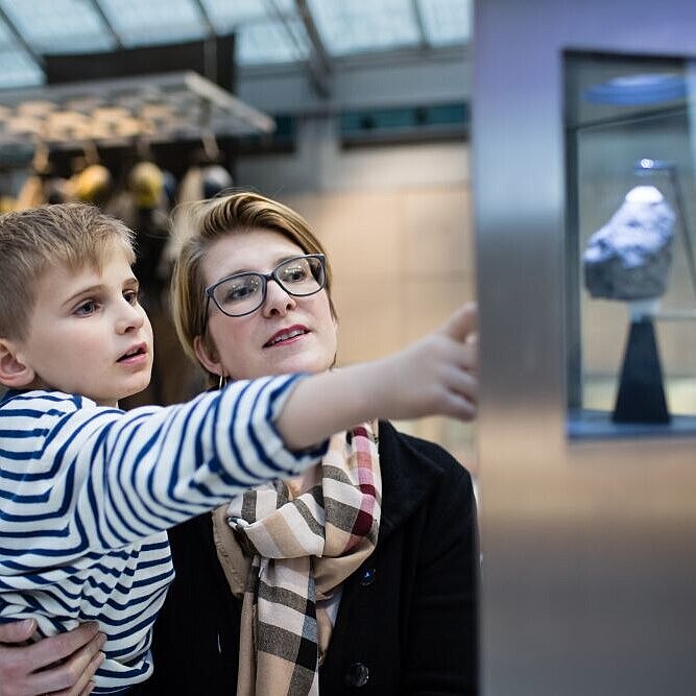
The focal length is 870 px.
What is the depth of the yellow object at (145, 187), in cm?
488.7
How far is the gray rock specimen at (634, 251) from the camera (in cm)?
66.2
